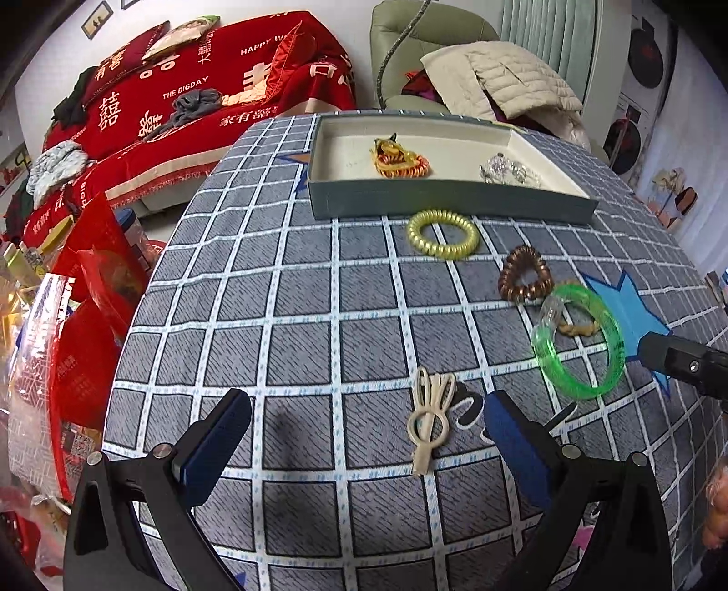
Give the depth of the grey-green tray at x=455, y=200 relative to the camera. 20.8 cm
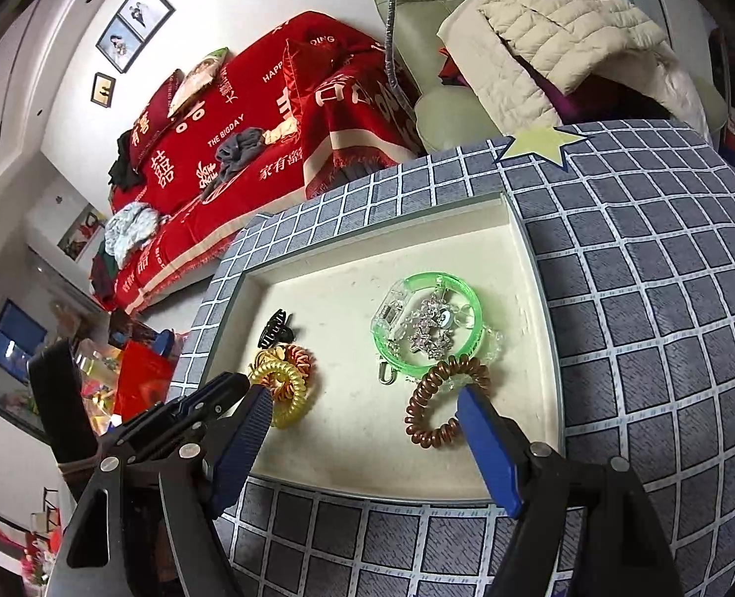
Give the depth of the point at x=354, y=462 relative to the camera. 18.2 cm
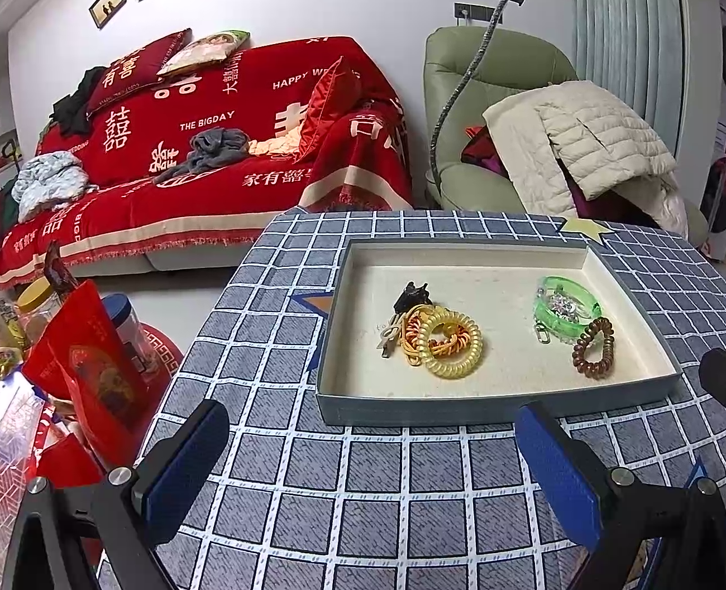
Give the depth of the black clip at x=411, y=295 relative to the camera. 31.3 cm
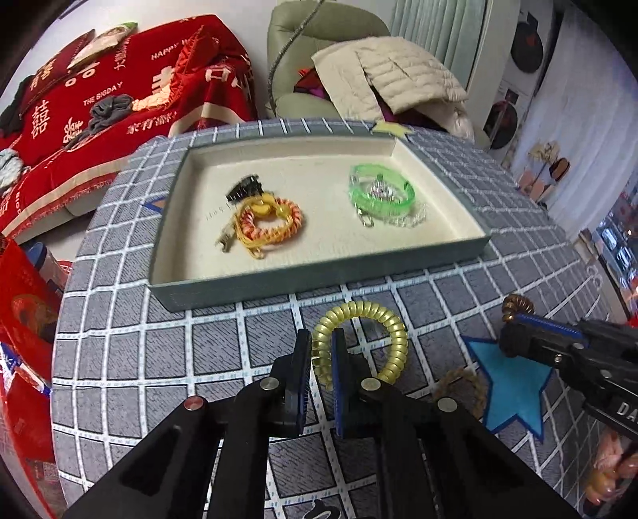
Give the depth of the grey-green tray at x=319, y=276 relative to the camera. 16.8 cm
